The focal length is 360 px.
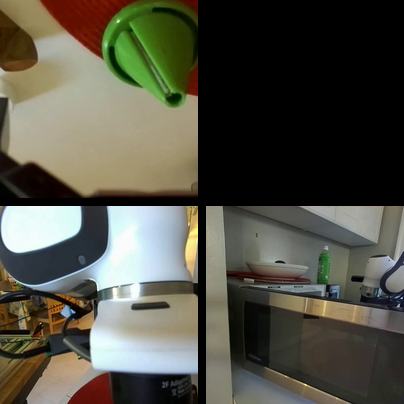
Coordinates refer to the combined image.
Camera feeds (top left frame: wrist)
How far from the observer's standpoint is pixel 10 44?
0.819ft

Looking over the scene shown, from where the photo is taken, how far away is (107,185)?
36.8cm

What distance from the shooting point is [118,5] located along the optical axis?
0.255m

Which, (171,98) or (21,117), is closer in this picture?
(171,98)

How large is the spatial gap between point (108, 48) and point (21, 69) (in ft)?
0.207

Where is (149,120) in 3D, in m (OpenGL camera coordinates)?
(0.042, -0.018, -0.321)

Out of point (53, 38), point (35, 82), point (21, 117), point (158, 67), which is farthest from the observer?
point (21, 117)

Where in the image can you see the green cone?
(163, 47)

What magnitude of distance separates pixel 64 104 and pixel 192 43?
0.112m

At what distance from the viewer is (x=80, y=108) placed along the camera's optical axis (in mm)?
308

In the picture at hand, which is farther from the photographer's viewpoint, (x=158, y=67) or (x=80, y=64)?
(x=80, y=64)

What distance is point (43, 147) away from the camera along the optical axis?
33.3cm

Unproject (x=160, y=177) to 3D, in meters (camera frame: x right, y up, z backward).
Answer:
(0.056, -0.074, -0.364)

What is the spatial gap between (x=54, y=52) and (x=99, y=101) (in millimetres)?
60

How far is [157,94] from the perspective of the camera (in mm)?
221

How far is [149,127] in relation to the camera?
1.067ft

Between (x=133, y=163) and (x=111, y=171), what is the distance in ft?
0.076

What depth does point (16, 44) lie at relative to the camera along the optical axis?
25.1 centimetres
